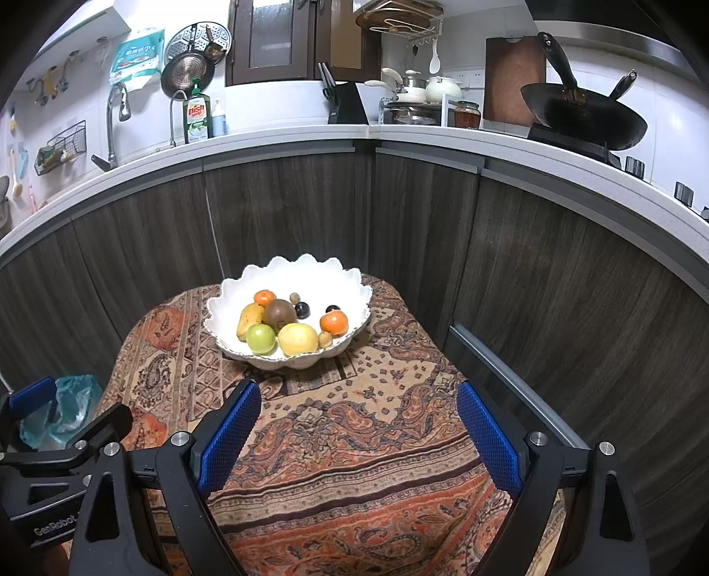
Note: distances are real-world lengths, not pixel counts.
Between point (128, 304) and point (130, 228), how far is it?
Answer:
About 22.1 centimeters.
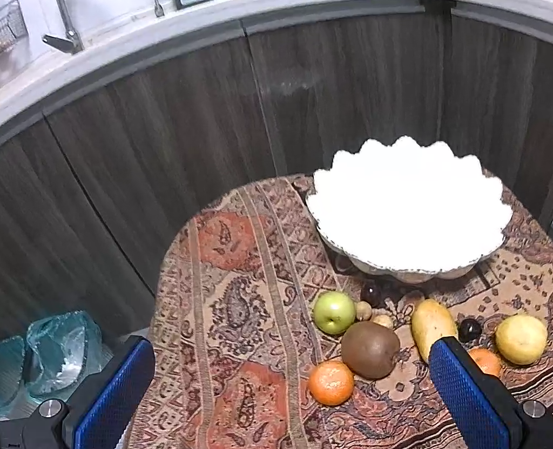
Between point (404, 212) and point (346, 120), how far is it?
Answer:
About 29.2 centimeters.
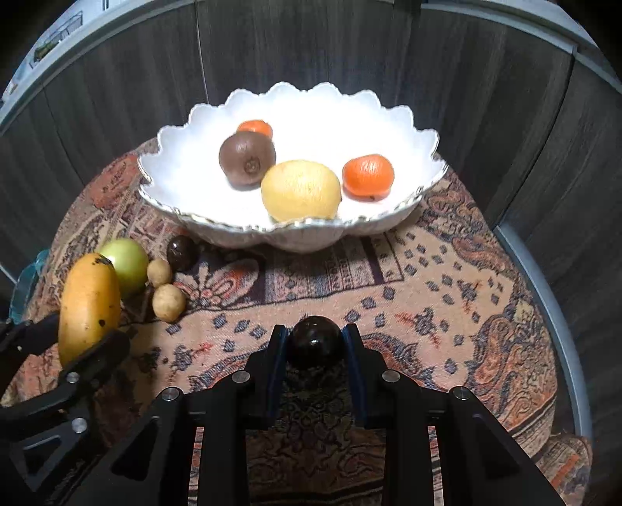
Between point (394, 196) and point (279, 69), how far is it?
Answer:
About 40.2 centimeters.
